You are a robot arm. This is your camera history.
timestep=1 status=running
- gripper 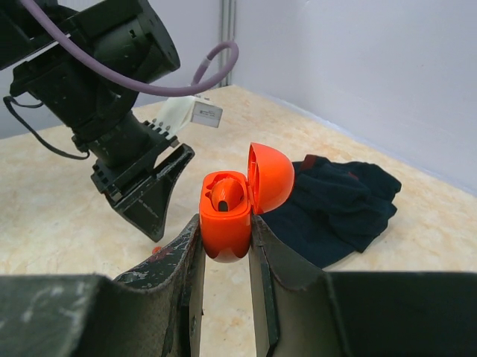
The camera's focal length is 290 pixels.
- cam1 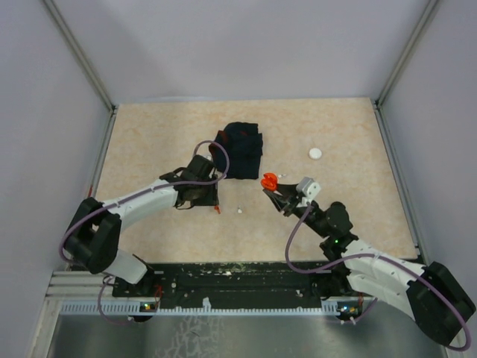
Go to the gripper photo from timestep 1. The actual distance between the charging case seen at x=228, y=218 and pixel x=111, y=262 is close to 32 cm.
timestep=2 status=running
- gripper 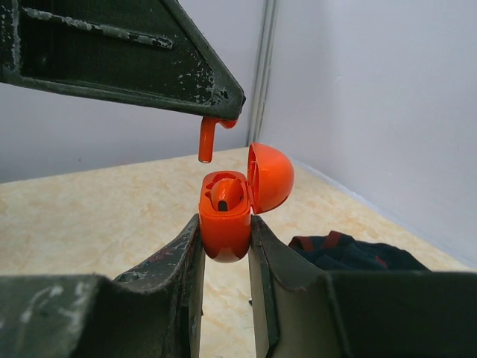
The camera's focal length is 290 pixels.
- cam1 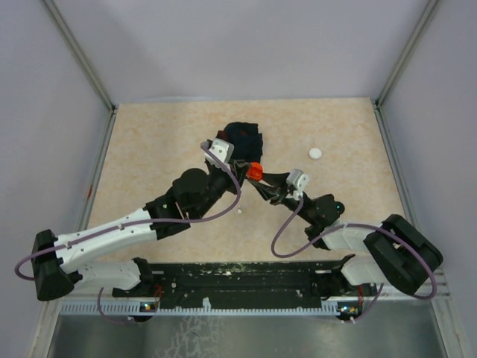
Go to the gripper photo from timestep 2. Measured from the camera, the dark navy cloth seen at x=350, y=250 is 41 cm away.
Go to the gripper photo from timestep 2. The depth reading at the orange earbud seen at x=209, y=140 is 13 cm.
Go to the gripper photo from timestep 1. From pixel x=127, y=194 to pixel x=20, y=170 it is 35 cm.
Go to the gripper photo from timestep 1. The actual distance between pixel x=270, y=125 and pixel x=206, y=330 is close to 51 cm.
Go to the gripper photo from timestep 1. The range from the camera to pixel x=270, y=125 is 71 cm.
